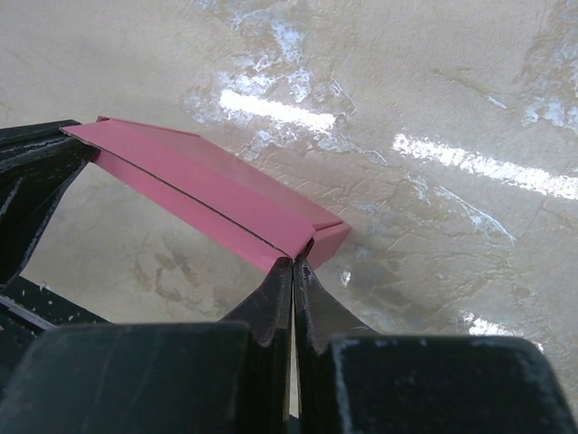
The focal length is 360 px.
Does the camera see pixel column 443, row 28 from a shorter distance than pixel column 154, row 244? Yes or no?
Yes.
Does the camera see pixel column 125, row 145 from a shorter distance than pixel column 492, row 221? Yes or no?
Yes.
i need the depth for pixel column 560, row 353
Roughly 19.0cm.
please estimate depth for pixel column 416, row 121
Roughly 20.7cm.
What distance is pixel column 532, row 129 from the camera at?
Roughly 18.9cm.
